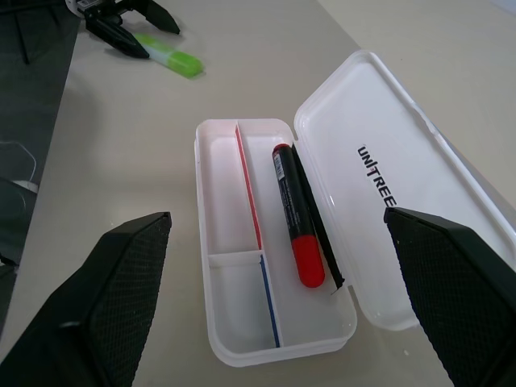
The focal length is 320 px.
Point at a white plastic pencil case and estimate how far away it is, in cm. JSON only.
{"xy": [242, 242], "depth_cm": 23.1}
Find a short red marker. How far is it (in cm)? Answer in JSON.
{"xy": [295, 214], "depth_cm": 23.1}
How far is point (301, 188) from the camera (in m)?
0.246
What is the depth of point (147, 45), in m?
0.362
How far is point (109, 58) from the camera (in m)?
0.379
